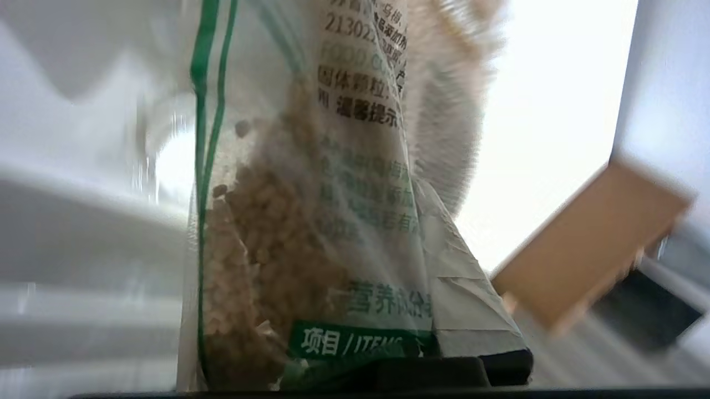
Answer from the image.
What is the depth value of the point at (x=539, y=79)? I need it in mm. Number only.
374
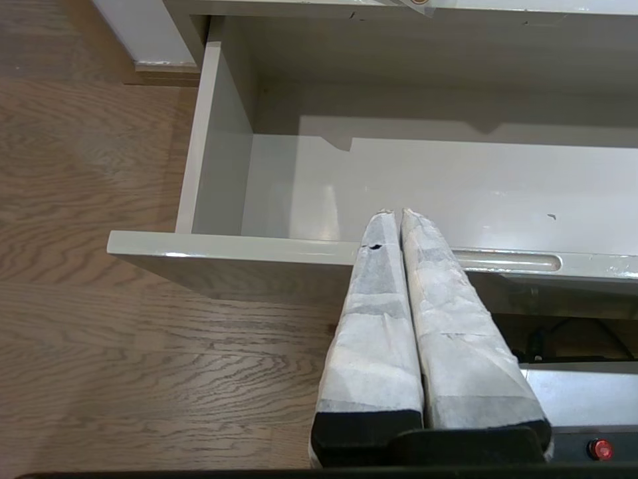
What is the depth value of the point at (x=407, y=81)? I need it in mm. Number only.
587
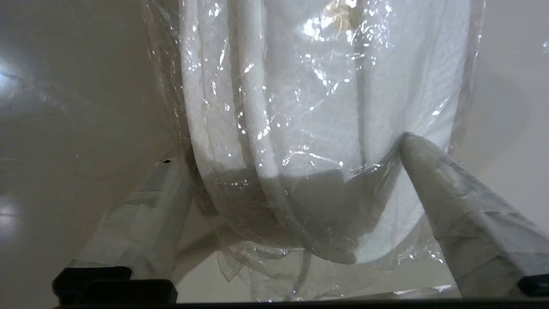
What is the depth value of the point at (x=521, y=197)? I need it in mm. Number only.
234
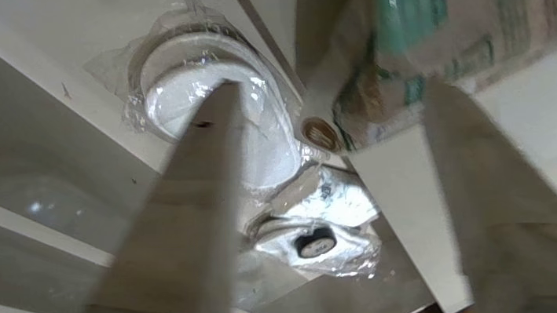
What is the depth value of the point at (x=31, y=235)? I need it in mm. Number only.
367
